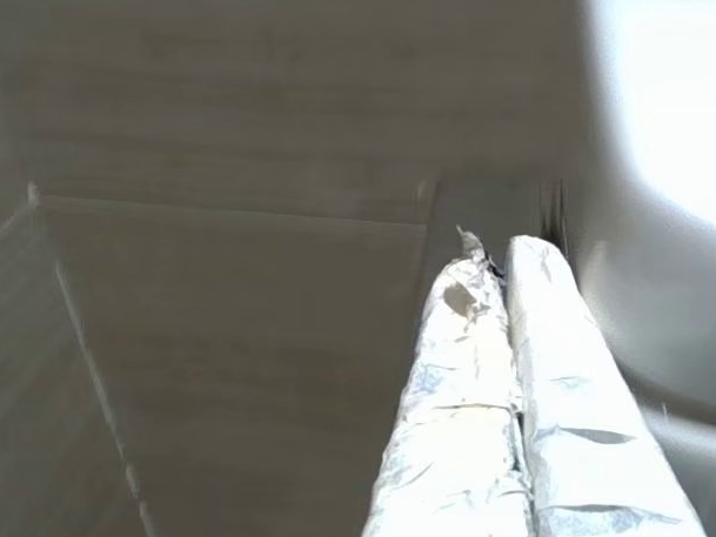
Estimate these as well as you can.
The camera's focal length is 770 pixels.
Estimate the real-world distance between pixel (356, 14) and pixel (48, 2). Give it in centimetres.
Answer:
around 13.3 centimetres
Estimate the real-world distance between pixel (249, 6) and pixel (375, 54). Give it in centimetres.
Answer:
around 5.6 centimetres
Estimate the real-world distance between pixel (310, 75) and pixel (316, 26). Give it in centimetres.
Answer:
around 2.3 centimetres
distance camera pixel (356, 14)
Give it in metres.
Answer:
around 0.325 metres
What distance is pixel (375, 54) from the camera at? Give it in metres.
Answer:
around 0.337 metres
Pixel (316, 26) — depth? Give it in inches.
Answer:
around 13.0 inches
